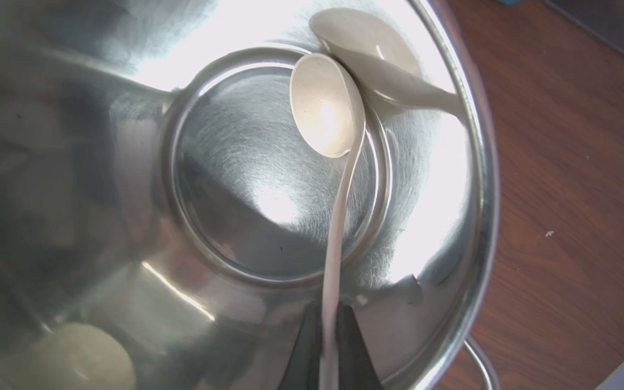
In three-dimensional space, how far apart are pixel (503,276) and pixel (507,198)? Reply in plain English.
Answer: Pixel (503,276) and pixel (507,198) sit about 3.8in from each other.
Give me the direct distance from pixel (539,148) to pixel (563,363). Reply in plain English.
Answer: The straight-line distance between pixel (539,148) and pixel (563,363) is 11.4in.
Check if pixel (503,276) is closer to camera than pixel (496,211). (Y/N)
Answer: N
